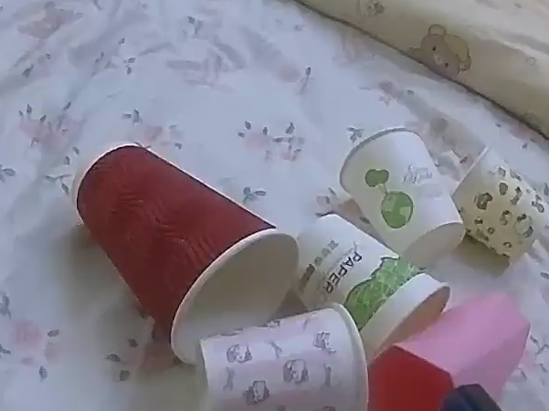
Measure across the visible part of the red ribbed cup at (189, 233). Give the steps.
Actual size ≈ 7.2 cm
Edge pixels: (123, 278), (236, 203)
Apparent size = √((236 − 123)² + (278 − 203)²) = 136 px
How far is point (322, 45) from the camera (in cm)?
56.0
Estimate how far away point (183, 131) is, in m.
0.44
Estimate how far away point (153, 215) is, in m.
0.29
